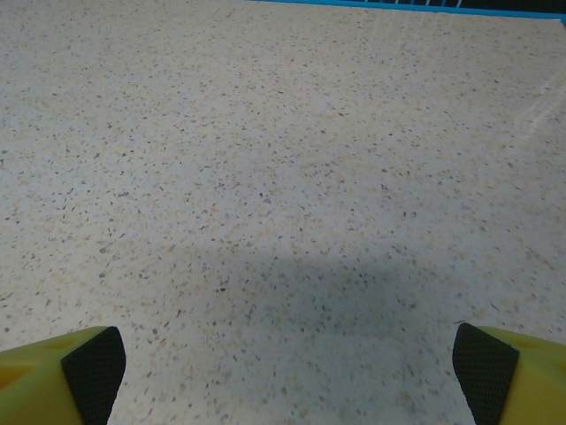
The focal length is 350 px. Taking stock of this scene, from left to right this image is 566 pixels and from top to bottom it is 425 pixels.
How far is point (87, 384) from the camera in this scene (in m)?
0.078

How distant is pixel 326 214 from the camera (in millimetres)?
237

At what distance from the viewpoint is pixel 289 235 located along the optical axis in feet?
0.747

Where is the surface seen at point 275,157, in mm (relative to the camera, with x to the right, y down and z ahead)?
(-7, -45, 264)

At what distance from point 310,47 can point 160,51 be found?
0.148m

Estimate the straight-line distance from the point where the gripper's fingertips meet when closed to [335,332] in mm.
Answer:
109

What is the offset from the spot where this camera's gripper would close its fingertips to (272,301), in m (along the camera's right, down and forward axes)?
(-0.008, 0.015, 0.110)

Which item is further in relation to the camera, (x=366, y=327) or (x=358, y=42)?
(x=358, y=42)

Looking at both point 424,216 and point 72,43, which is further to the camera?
point 72,43

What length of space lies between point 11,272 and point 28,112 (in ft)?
0.498

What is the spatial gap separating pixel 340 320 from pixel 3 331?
18.8 cm

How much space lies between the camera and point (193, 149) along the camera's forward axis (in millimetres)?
267

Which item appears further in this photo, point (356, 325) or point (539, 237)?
point (539, 237)

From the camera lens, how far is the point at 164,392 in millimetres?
176

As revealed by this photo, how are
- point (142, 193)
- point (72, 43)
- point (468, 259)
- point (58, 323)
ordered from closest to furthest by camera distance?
1. point (58, 323)
2. point (468, 259)
3. point (142, 193)
4. point (72, 43)

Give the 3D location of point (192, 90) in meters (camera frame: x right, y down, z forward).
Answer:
(-0.081, -0.111, 0.305)

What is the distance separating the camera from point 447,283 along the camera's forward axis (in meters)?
0.211

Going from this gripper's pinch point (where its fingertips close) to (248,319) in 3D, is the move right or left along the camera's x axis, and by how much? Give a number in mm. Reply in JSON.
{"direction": "left", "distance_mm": 22}

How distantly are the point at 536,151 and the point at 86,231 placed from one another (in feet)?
1.117

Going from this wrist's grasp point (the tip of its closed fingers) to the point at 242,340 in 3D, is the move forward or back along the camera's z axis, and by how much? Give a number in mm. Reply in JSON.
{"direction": "forward", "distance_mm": 98}

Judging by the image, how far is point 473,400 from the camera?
8.5cm

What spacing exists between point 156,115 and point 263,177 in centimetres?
11.3

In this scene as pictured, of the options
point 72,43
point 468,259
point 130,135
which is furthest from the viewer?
point 72,43

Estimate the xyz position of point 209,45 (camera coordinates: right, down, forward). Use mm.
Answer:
(-75, -170, 344)

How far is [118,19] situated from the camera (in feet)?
1.208

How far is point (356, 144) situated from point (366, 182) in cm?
3.8

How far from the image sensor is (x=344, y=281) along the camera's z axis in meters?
0.211
